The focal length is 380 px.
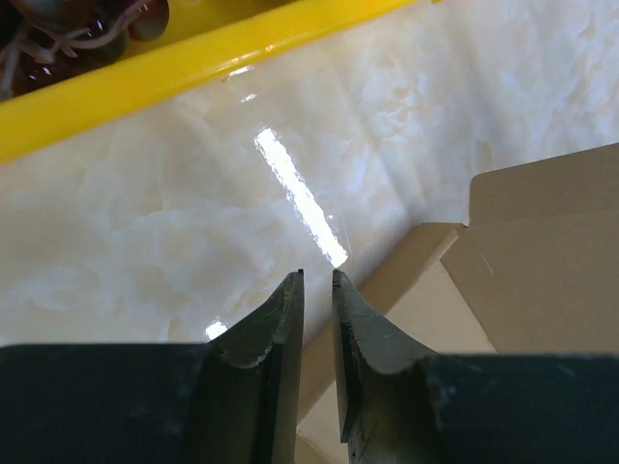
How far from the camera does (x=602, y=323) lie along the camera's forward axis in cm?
18.4

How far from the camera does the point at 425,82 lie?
0.216m

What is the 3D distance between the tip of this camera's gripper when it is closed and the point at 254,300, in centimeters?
4.9

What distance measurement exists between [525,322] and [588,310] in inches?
1.71

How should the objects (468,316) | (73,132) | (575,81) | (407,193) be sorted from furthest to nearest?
(575,81), (468,316), (407,193), (73,132)

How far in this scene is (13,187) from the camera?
0.453 feet

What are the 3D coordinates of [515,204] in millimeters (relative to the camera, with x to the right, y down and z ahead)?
(93, -13, 173)

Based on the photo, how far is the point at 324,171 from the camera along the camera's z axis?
194mm

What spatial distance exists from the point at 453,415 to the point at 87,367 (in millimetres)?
32

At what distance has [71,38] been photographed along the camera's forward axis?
102 millimetres

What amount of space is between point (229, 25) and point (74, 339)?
0.135 meters

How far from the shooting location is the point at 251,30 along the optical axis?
0.356ft

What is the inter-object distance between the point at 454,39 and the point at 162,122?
0.569 ft

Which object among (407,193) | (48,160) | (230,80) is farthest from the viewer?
(407,193)

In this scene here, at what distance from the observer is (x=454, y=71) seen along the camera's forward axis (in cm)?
22.4

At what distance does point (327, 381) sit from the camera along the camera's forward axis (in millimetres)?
185

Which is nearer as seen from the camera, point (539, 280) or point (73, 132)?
point (73, 132)

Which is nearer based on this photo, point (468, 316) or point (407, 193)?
point (407, 193)

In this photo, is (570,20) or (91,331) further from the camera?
(570,20)

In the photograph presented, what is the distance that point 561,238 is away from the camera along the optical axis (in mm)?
166

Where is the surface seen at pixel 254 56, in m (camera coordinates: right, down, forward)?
(-0.017, -0.052, 0.110)

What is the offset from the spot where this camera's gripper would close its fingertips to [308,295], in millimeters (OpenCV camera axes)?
(-4, 14, 49)

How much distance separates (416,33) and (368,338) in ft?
0.622

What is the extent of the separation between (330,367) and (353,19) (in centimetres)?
15.1

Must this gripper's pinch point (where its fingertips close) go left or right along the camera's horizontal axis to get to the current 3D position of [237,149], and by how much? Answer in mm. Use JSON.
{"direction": "left", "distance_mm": 36}

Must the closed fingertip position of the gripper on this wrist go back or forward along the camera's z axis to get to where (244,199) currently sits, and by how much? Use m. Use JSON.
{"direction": "forward", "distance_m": 0.028}

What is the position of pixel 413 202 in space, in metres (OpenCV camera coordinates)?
(0.058, -0.018, 0.222)
